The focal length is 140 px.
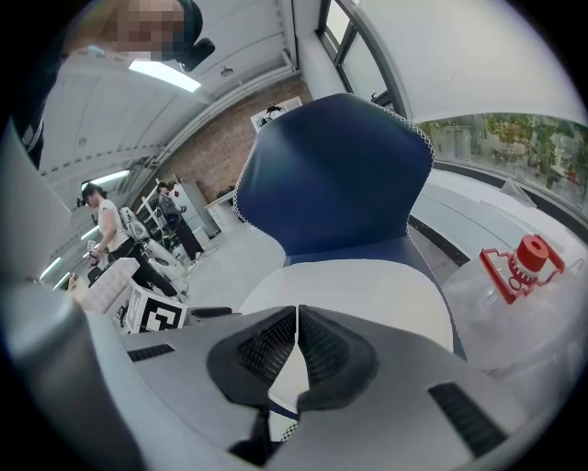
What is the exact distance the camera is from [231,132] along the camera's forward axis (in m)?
2.696

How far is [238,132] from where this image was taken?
269.5cm

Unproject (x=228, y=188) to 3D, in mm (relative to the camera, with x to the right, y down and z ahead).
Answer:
(-1823, -1281, 3384)

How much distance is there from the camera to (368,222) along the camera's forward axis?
31.3 centimetres

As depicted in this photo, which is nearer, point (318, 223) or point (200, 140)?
point (318, 223)

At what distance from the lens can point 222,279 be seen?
1.510m

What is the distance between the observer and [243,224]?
3.120 meters

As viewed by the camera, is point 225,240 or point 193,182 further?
point 193,182

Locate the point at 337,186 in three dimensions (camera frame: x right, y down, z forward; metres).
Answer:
(0.088, -0.109, 0.287)

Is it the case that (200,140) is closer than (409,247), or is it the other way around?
(409,247)

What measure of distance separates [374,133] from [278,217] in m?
0.291

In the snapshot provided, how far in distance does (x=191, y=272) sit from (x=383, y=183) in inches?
108.80

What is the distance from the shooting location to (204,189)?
336.9 cm

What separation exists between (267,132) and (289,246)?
320mm

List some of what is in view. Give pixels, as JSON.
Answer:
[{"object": "cushion", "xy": [358, 290]}]

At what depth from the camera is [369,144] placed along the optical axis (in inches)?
9.20

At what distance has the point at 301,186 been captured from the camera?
0.306m

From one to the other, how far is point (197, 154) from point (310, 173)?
166.14 inches
